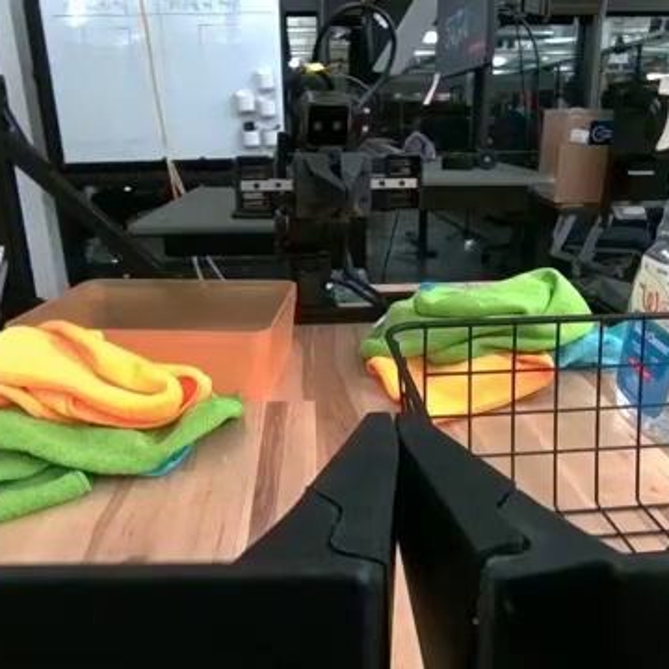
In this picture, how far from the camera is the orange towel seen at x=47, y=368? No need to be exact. Roughly 45 cm
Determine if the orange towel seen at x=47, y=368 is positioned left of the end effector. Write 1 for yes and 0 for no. 1
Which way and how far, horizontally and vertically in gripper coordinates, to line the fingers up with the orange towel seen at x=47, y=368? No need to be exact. Left 23 cm, then down 13 cm
